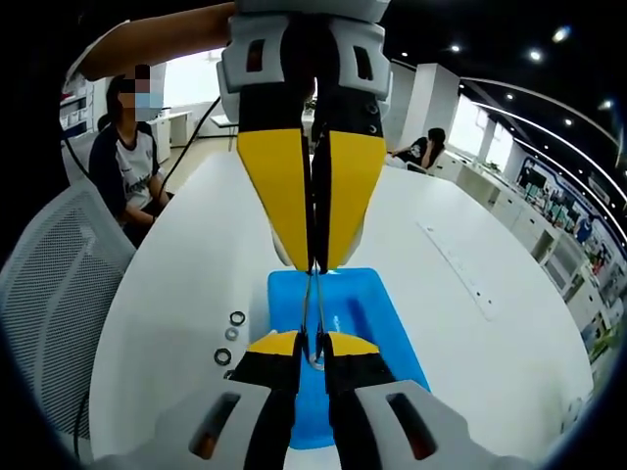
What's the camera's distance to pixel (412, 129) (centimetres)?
Pixel (412, 129) has a depth from the camera of 352.6cm.
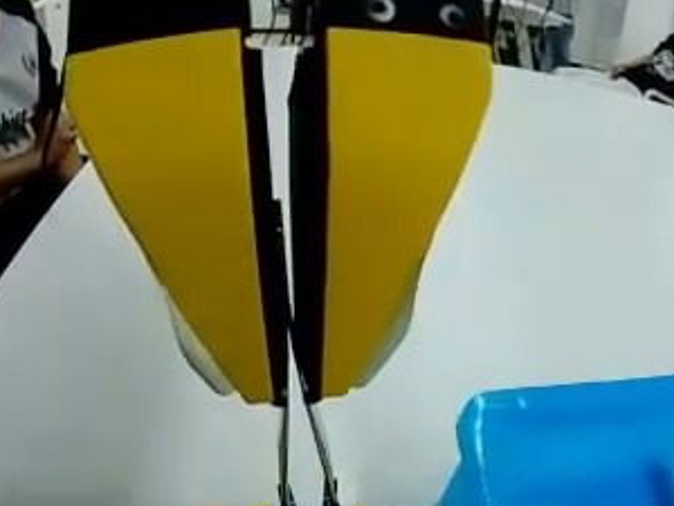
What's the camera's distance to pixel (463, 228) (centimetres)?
Pixel (463, 228) has a depth from the camera of 28.9cm.
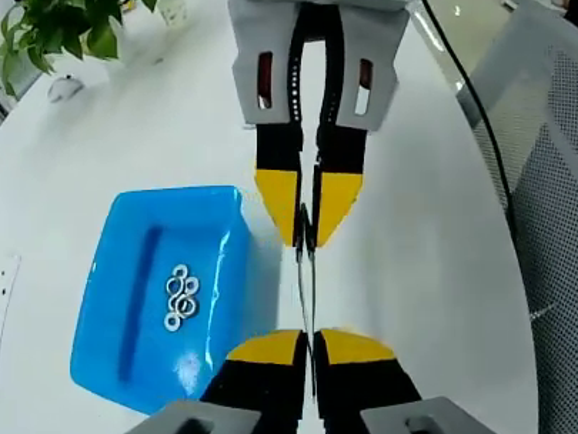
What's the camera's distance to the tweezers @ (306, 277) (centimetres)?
The tweezers @ (306, 277) has a depth from the camera of 22.9cm.
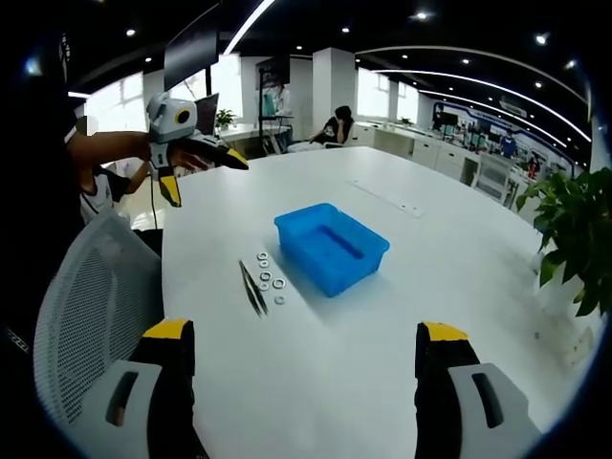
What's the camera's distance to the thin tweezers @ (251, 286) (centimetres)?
The thin tweezers @ (251, 286) has a depth from the camera of 29.0cm.
